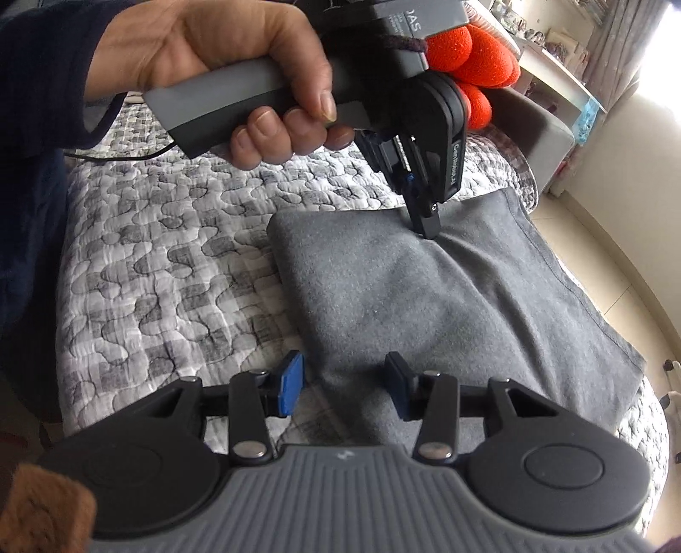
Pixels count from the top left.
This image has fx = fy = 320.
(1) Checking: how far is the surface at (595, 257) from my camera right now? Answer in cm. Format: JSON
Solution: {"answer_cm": 134.0}
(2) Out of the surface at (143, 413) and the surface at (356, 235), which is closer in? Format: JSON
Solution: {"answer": "surface at (143, 413)"}
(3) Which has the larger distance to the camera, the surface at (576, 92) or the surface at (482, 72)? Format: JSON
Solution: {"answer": "surface at (576, 92)"}
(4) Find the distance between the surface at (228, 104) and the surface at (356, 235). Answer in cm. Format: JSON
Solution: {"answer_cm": 12.2}
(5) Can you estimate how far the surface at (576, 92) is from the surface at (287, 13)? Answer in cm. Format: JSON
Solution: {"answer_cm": 168.9}
